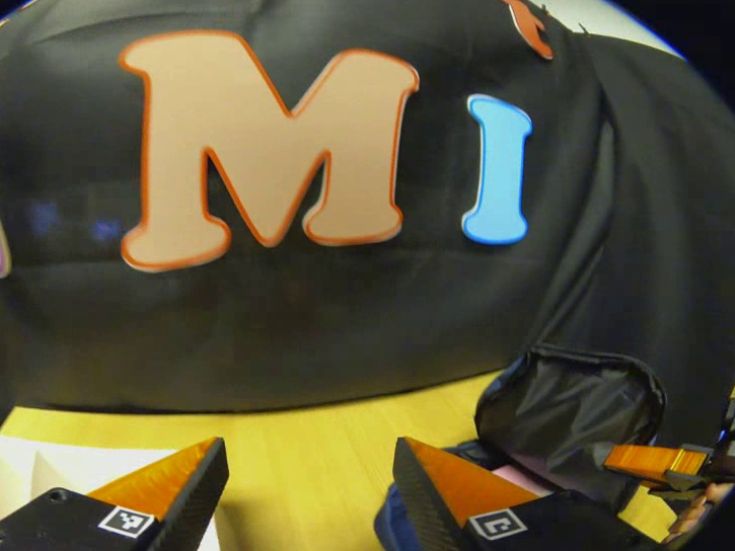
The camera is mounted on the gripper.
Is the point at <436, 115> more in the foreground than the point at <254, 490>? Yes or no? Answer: No.
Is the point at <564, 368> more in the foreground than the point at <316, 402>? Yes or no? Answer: Yes.
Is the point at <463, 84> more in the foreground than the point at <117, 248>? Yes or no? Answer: No.
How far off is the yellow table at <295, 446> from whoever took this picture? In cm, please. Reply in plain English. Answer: 43.2cm or so.
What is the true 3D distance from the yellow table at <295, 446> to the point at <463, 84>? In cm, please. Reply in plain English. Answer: approx 69.0cm
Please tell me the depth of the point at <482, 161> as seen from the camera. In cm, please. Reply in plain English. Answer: Estimated at 46.9cm.
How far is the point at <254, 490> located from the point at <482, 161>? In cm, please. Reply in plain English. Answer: Estimated: 64.7cm.
